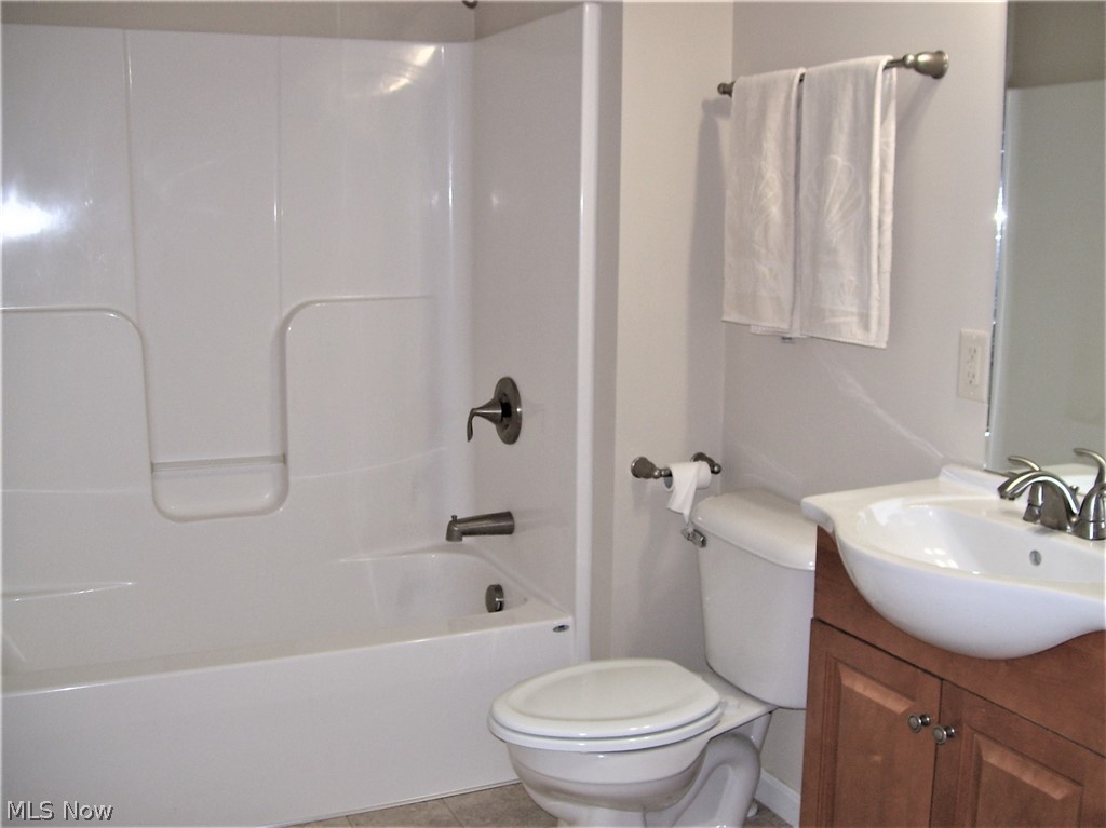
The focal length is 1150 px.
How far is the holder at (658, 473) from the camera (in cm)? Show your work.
Endpoints: (630, 471), (720, 465)
Actual span ≈ 20.4 cm
Span in the image = √((720 − 630)² + (471 − 465)²) = 90 px
Distance from the camera = focal length × actual span ÷ span in the image = 1150 × 20.4 ÷ 90 = 260.7 cm
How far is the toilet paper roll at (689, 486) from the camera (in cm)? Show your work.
Endpoints: (688, 461), (688, 519)
Actual span ≈ 13.0 cm
Span in the image = 519 − 461 = 58 px
Distance from the camera = focal length × actual span ÷ span in the image = 1150 × 13.0 ÷ 58 = 257.8 cm
